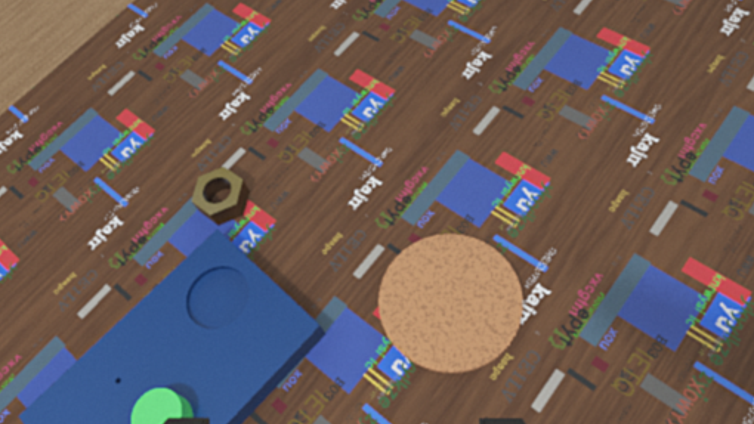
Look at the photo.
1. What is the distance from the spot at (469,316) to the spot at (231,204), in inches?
8.0 inches
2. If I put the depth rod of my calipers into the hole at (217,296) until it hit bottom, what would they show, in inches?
0.2 inches
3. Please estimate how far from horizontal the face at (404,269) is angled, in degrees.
0°
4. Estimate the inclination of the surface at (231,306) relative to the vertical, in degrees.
89°
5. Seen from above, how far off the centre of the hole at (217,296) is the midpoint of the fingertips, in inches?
8.2 inches
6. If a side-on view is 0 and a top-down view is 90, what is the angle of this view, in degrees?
62°
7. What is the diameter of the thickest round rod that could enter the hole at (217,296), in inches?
1.9 inches
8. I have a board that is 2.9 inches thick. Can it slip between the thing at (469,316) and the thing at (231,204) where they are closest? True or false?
true
